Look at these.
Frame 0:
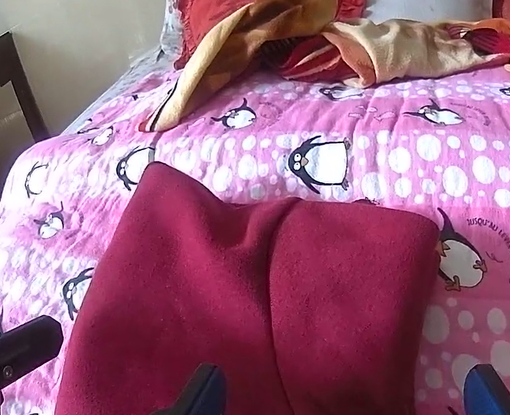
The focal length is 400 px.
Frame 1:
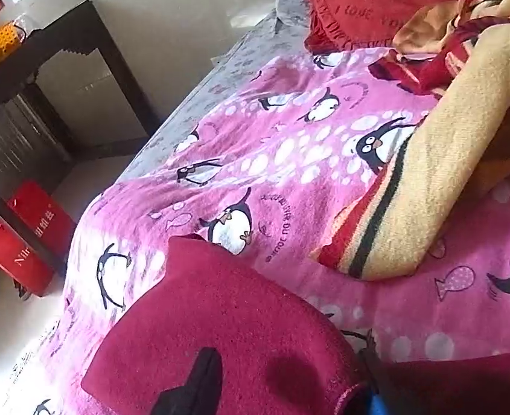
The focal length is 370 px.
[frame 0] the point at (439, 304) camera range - 21.8 cm
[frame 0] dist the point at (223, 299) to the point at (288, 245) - 4.4 cm
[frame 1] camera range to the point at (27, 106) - 181.2 cm
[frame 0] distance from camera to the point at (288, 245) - 20.7 cm
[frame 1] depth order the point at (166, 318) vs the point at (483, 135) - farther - the point at (166, 318)
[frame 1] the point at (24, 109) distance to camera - 180.7 cm
